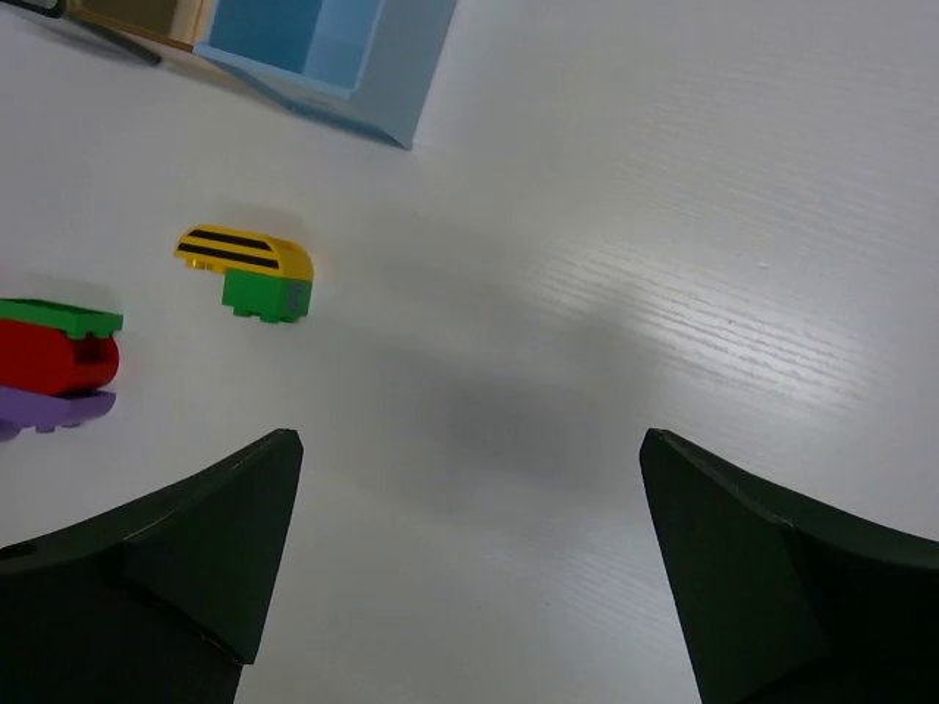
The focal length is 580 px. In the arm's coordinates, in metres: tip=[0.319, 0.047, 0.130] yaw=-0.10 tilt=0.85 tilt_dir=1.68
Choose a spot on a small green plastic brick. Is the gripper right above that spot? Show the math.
Small green plastic brick: at (275, 299)
Going straight down, the gripper lands at: (537, 393)
Offset right in the picture ≈ -0.125 m
Offset up in the picture ≈ 0.048 m
Picture right, in the arm's axes = (cos(yaw), sin(yaw)) = (cos(-0.10), sin(-0.10)) = (0.995, -0.100)
Picture up, in the arm's axes = (-sin(yaw), cos(yaw)) = (0.100, 0.995)
Move = offset right × picture right + offset up × picture up = -0.125 × (0.995, -0.100) + 0.048 × (0.100, 0.995) = (-0.120, 0.060) m
Goal = tip + move = (0.319, 0.047) + (-0.120, 0.060) = (0.199, 0.107) m
Length of the move = √((-0.120)² + 0.060²) = 0.134 m
Lined up (within 0.02 m)? 0.134 ≥ 0.02, so no
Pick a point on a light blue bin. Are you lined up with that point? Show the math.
Light blue bin: at (346, 62)
Going straight down, the gripper lands at: (537, 393)
Offset right in the picture ≈ -0.097 m
Offset up in the picture ≈ 0.171 m
Picture right, in the arm's axes = (cos(yaw), sin(yaw)) = (cos(-0.10), sin(-0.10)) = (0.995, -0.100)
Picture up, in the arm's axes = (-sin(yaw), cos(yaw)) = (0.100, 0.995)
Move = offset right × picture right + offset up × picture up = -0.097 × (0.995, -0.100) + 0.171 × (0.100, 0.995) = (-0.079, 0.180) m
Goal = tip + move = (0.319, 0.047) + (-0.079, 0.180) = (0.240, 0.227) m
Length of the move = √((-0.079)² + 0.180²) = 0.197 m
Lined up (within 0.02 m)? 0.197 ≥ 0.02, so no
